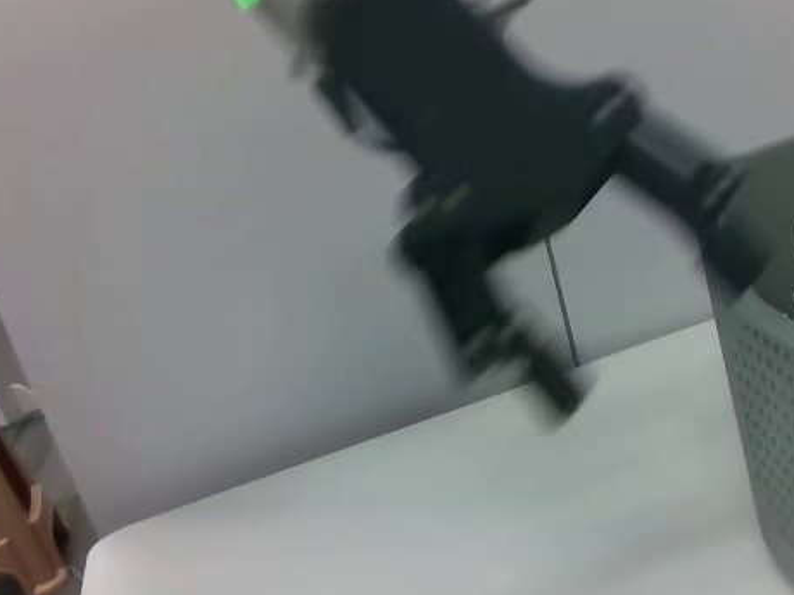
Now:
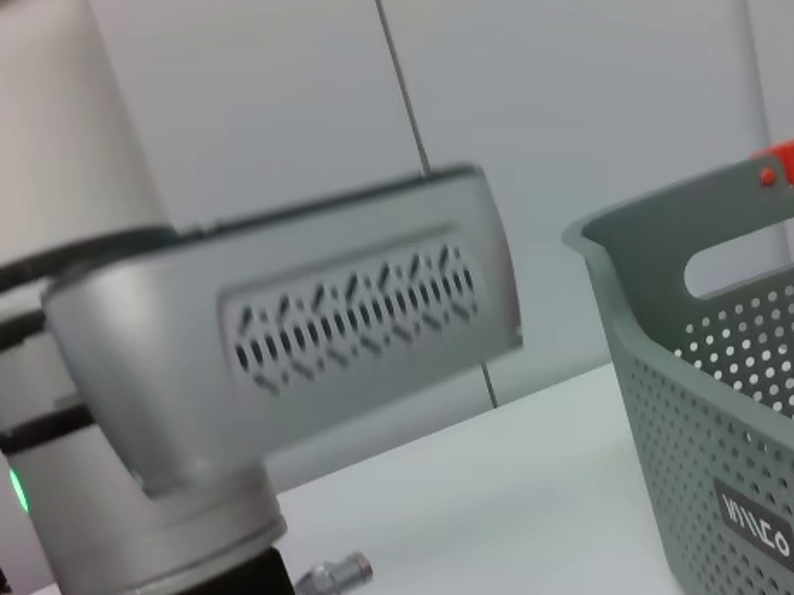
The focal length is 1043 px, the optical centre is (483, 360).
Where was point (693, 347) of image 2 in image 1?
out of view
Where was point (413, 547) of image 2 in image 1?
[493, 504]
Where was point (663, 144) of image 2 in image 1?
[766, 97]
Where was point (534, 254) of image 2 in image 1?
[624, 209]
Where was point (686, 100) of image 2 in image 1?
[792, 52]
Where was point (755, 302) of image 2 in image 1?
out of view
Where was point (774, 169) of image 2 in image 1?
out of view
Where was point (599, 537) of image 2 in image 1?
[687, 504]
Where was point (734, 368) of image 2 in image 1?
out of view
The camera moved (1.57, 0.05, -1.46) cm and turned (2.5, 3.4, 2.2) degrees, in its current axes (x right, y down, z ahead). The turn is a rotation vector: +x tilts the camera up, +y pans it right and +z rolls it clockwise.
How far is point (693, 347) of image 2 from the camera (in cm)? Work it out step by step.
Same point in image 1: out of view, so can't triangulate
Depth by eye ~ 55.6 cm
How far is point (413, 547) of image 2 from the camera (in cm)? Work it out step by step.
Same point in image 1: (493, 504)
Lens distortion: small
With the camera's turn undone = (493, 504) rotated by (-2.5, -3.4, -2.2) degrees = (437, 552)
Shift in x = 437 - 413 = 24 px
Pixels from centre = 437 - 483 = -46 px
Depth = (focal length * move right - pixels from centre * move ahead) / shift = (1043 * 1.57 - (-46) * (-1.46)) / 24 = (1637.51 - 67.16) / 24 = 1570.35 / 24 = 65.4 cm
